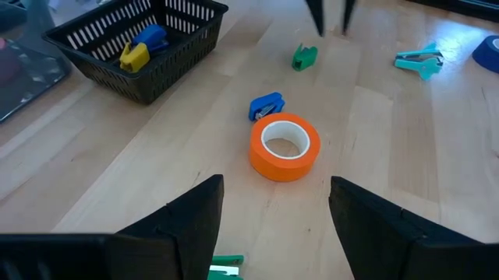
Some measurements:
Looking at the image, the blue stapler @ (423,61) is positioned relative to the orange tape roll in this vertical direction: up.
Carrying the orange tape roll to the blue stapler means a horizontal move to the right in the frame.
